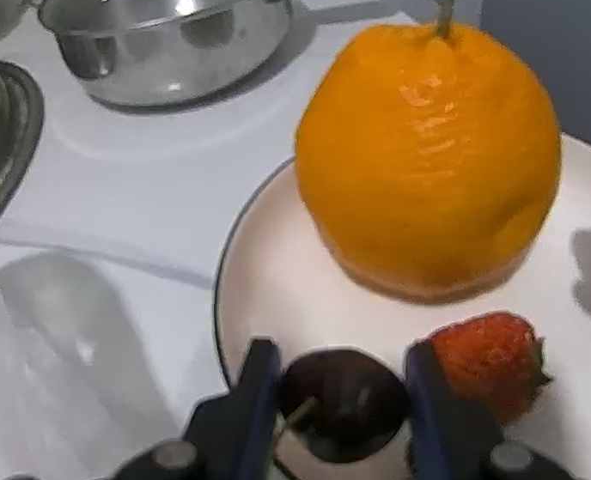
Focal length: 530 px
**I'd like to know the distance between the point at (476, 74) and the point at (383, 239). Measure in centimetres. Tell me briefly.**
My estimate is 5.5 cm.

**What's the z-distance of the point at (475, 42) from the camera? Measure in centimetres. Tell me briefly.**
I'd say 14.7 cm.

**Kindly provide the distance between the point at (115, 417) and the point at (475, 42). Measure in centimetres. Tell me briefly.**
The distance is about 17.7 cm.

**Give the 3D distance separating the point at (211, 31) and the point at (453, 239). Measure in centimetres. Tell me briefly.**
My estimate is 18.6 cm.

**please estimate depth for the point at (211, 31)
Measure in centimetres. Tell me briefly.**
Approximately 26.4 cm.

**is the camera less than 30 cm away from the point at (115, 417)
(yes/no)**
yes

